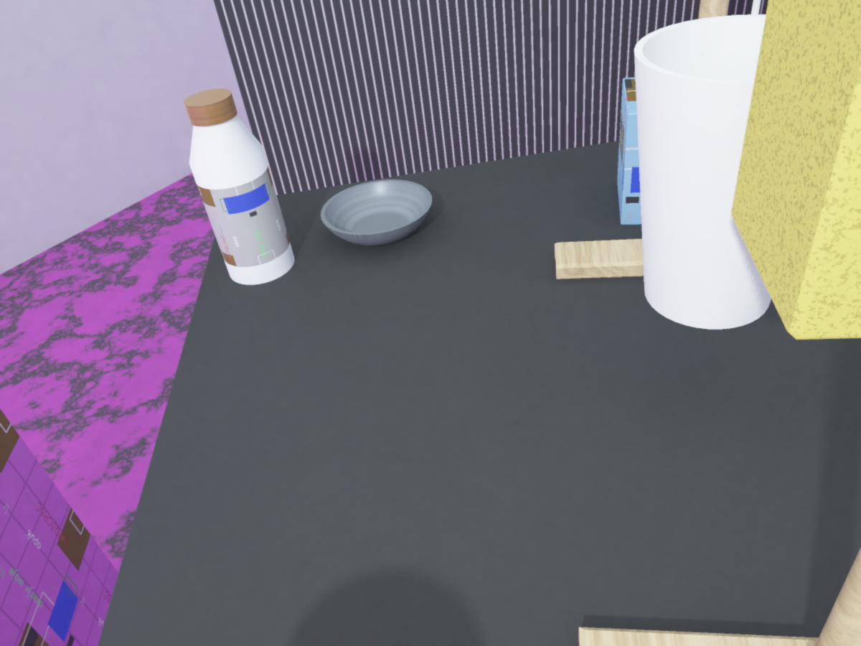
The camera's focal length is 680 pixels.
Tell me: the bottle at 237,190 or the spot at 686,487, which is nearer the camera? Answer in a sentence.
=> Depth-wise, of the bottle at 237,190 and the spot at 686,487, the nearer is the spot at 686,487.
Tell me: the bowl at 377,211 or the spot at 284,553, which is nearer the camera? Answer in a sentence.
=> Depth-wise, of the bowl at 377,211 and the spot at 284,553, the nearer is the spot at 284,553.
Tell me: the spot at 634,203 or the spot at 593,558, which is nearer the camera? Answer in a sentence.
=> Depth-wise, of the spot at 634,203 and the spot at 593,558, the nearer is the spot at 593,558.
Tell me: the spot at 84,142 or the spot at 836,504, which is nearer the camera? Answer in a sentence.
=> Depth-wise, of the spot at 84,142 and the spot at 836,504, the nearer is the spot at 836,504.
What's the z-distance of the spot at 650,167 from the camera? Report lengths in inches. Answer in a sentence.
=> The distance between the lens and the spot at 650,167 is 10.8 inches.
